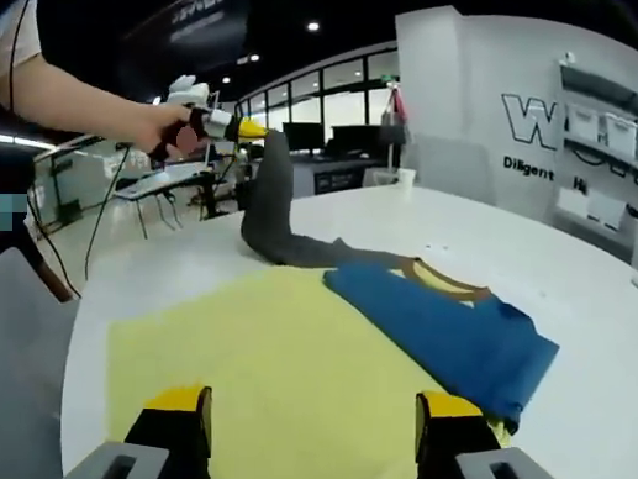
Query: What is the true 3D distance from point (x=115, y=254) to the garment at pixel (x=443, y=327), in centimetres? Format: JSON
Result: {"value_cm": 66.6}
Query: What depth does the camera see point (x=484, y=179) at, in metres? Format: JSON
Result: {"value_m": 1.136}
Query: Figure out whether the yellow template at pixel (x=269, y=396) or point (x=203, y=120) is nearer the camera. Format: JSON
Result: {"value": "yellow template at pixel (x=269, y=396)"}
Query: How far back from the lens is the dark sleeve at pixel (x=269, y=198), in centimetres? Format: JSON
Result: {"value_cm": 42.4}
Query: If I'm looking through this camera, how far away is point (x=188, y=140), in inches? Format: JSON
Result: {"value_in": 14.0}
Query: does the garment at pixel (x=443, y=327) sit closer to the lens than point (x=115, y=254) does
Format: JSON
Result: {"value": true}
